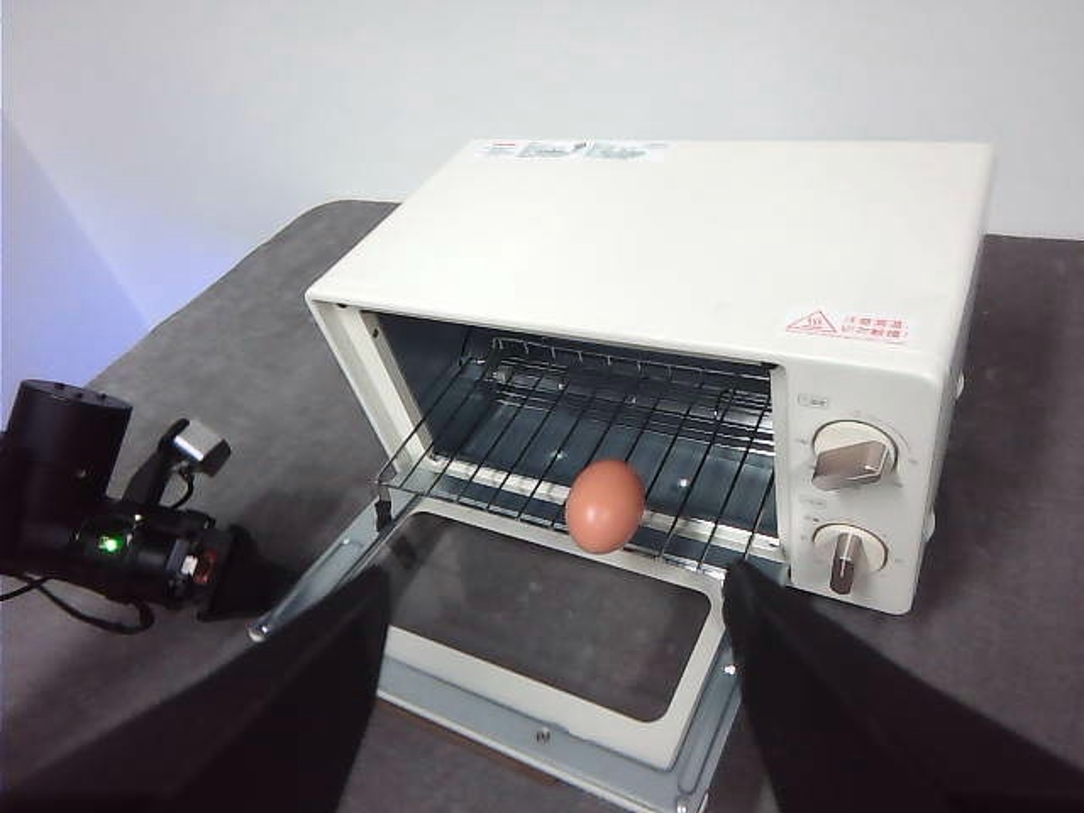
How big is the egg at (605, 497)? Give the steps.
True size ≈ 5.5 cm
Edges: (605, 459), (605, 553)
Size in pixels = 553 - 459 = 94 px
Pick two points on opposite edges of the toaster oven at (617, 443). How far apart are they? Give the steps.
True size ≈ 38.9 cm
Edges: (563, 777), (666, 143)
Size in pixels = √((666 - 563)² + (777 - 143)²) = 642 px
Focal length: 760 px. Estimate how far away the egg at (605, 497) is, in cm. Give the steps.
Depth = focal length · true size / size in pixels = 760 · 5.5 / 94 = 44.5 cm
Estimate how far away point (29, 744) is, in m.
0.506
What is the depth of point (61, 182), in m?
1.255
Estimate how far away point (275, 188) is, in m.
1.076
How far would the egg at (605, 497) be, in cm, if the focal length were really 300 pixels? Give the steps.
Depth = focal length · true size / size in pixels = 300 · 5.5 / 94 = 17.6 cm
